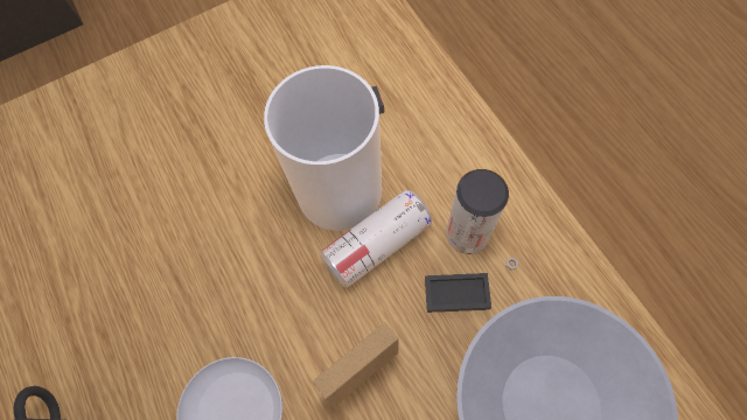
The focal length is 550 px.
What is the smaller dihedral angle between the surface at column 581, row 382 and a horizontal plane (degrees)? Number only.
0

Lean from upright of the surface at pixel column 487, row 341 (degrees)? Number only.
40

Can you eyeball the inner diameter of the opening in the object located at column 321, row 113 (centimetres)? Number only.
11

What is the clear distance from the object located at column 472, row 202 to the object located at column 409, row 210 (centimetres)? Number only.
2

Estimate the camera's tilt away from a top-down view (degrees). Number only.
22

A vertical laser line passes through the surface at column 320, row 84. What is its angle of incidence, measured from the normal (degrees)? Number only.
90

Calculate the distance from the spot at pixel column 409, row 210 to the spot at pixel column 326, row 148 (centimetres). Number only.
15

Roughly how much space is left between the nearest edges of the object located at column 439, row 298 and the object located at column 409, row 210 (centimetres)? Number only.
4

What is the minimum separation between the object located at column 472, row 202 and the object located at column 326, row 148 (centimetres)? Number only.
9

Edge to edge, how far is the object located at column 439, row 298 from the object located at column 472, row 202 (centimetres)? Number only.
3

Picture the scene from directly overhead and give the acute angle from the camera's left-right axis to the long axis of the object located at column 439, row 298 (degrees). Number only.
2

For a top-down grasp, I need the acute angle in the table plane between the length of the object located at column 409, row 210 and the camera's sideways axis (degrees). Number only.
37

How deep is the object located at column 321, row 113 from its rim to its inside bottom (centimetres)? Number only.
18

